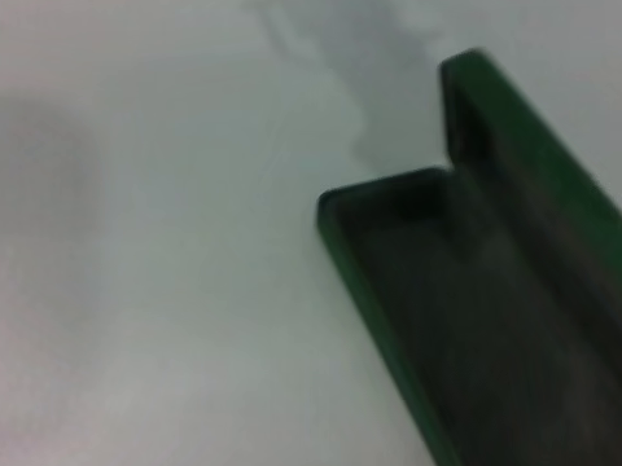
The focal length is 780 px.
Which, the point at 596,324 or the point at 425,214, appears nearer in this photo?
the point at 596,324

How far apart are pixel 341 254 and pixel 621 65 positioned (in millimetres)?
200

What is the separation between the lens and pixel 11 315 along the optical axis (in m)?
0.30

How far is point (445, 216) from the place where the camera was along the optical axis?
0.32 m

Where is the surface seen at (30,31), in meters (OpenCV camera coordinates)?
(-0.136, -0.098, 0.397)

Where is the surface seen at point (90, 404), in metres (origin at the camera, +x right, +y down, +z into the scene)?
(-0.077, 0.060, 0.279)

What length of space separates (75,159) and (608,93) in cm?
25.8

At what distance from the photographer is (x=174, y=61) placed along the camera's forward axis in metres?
0.39

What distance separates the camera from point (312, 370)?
291 millimetres

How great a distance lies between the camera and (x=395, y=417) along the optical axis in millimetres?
282

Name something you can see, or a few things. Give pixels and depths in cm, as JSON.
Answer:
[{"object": "case", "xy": [537, 372], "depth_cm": 28.4}]

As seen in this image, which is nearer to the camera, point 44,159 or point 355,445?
point 355,445

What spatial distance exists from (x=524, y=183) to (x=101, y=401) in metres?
0.17

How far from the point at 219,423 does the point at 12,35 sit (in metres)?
0.23

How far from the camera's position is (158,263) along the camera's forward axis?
317mm

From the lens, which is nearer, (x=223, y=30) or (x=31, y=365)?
(x=31, y=365)

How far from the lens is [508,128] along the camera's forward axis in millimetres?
269

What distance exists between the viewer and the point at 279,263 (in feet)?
1.05
